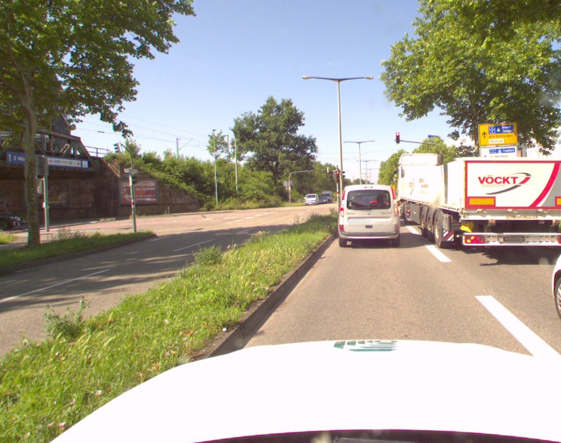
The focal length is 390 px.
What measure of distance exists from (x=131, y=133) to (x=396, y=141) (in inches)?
692

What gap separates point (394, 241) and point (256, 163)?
238 ft

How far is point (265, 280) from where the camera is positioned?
6.20 metres

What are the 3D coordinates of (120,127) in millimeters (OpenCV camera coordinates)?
(-6793, -4193, 18870)

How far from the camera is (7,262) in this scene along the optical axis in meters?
12.3

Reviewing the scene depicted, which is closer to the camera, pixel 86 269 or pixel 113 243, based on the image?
pixel 86 269

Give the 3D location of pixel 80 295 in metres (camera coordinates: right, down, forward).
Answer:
(-3.28, 1.22, 7.67)

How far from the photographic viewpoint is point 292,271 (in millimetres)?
7137

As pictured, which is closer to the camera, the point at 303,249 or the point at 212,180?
the point at 303,249

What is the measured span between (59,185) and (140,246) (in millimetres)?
34425

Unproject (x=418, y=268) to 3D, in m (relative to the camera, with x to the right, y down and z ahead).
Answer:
(2.83, 0.95, 7.64)

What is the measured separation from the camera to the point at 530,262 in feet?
24.7

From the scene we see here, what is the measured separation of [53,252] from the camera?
13.9 meters

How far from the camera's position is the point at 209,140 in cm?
6305

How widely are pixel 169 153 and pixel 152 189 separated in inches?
367

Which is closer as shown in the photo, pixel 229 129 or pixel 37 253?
pixel 37 253

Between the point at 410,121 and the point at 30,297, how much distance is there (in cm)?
1977

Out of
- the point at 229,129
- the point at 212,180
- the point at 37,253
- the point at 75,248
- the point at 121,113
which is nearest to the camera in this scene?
the point at 37,253

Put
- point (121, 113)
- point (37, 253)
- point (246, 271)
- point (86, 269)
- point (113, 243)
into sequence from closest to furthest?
1. point (246, 271)
2. point (86, 269)
3. point (37, 253)
4. point (113, 243)
5. point (121, 113)

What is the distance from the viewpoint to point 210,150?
64.9 meters

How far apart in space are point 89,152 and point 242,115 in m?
39.8

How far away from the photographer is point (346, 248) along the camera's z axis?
35.9ft

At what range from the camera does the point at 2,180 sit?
45851 mm
